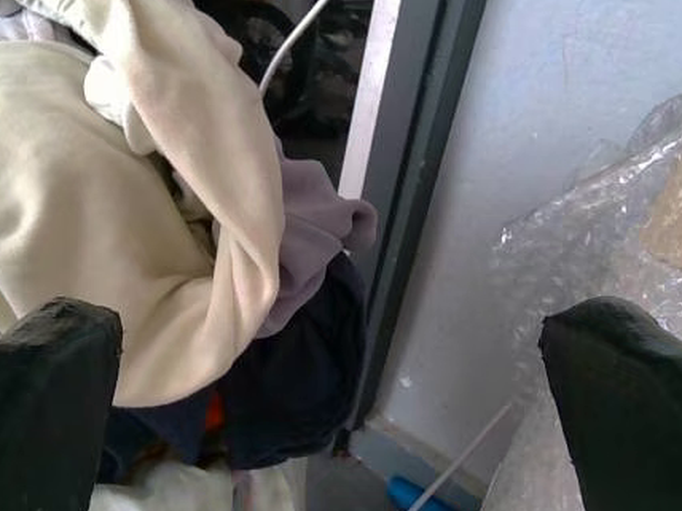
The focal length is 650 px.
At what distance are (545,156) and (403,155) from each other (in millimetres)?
172

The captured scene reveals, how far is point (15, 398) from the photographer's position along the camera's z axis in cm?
6.5

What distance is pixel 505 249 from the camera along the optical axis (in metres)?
0.264

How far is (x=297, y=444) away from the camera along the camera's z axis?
0.324 m

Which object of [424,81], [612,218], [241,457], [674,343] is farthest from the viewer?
[424,81]

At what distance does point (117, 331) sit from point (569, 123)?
2.463 ft

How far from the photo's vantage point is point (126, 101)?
0.729 ft

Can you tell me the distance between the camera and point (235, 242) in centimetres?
22.4

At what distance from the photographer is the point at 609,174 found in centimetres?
22.7

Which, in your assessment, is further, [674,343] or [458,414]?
[458,414]

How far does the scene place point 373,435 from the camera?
1.049 meters

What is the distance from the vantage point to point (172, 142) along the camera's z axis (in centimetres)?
21.9

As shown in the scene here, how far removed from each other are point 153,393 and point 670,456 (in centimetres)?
18.5

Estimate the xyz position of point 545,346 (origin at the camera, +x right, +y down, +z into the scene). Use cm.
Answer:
(3.3, 1.5, 10.9)

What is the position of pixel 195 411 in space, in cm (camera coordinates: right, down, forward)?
(-6.4, 6.9, 27.5)

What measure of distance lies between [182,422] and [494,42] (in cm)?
66.3

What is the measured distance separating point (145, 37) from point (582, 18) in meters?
0.629

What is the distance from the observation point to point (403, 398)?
1015mm

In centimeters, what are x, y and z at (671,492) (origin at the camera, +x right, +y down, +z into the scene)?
(3.7, 2.7, 7.5)

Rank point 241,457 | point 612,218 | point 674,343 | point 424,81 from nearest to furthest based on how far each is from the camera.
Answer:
point 674,343, point 612,218, point 241,457, point 424,81

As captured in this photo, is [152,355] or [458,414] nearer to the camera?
[152,355]

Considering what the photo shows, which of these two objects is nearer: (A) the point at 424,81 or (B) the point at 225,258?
(B) the point at 225,258

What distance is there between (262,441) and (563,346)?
0.774 ft
